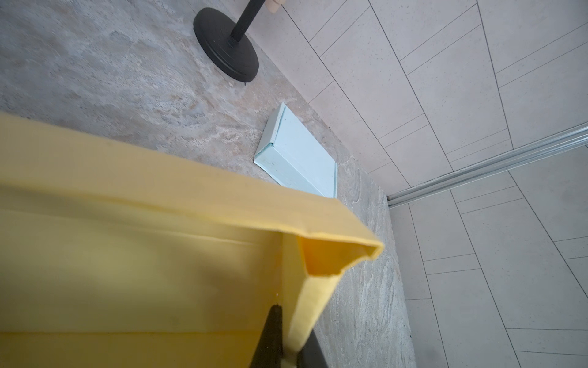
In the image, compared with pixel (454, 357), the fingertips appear higher.
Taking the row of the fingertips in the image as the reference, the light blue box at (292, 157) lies above it.
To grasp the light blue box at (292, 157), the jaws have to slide right.
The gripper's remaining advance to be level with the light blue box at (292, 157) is 239 millimetres.
